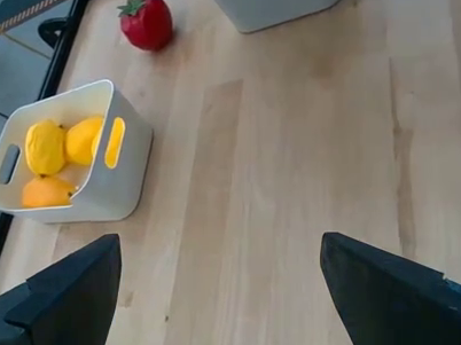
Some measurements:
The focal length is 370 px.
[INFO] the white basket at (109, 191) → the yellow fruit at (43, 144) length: 0.120 m.
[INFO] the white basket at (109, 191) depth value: 0.376 m.
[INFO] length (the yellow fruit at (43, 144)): 0.065 m.
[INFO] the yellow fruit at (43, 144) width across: 0.042 m.
